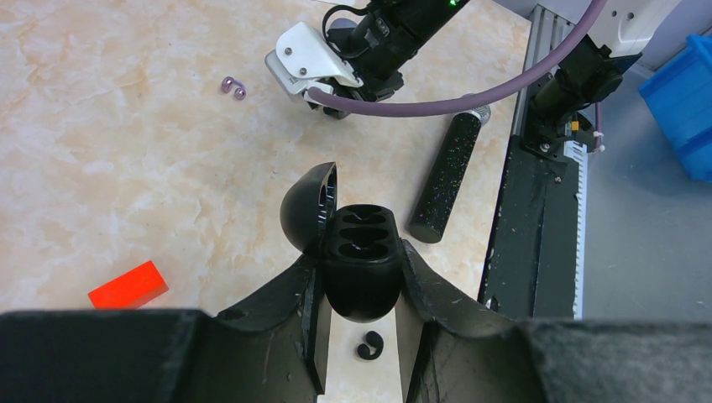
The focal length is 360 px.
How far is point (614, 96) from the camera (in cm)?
66.8
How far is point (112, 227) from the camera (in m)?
0.333
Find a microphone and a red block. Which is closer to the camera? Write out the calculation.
Microphone: at (436, 201), depth ~ 40.7 cm
Red block: at (137, 285), depth ~ 29.4 cm
Comparison: 29.4 < 40.7
Closer to the camera: red block
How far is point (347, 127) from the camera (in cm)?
46.3
